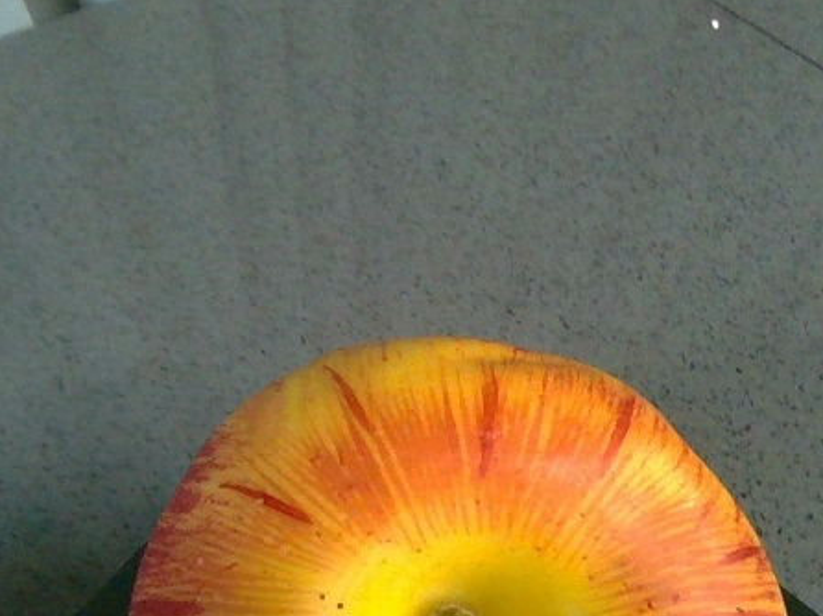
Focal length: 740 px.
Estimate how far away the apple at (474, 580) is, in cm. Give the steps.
Physical size ≈ 6.2 cm
Edge pixels: (137, 580), (775, 580)
Size in the image = 775 − 137 = 638 px
Distance = focal length × physical size / size in the image = 740 × 6.2 / 638 = 7.2 cm
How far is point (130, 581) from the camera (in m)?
0.082
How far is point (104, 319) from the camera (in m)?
0.319
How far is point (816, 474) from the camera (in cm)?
27.5
